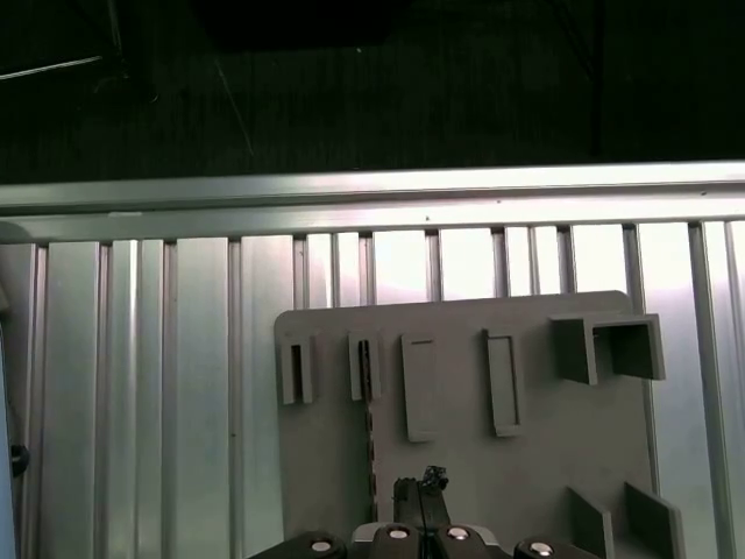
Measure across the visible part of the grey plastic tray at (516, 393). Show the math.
Real size ≈ 21.0 cm
Edges: (280, 444), (646, 425)
Size in pixels = √((646 - 280)² + (444 - 425)²) = 366 px
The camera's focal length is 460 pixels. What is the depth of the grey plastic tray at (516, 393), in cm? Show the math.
Depth = focal length · real size / size in pixels = 460 · 21.0 / 366 = 26.4 cm
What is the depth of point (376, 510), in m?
0.255
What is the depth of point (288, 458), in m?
0.261
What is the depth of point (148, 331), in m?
0.269
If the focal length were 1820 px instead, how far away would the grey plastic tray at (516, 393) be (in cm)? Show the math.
Depth = focal length · real size / size in pixels = 1820 · 21.0 / 366 = 104.4 cm
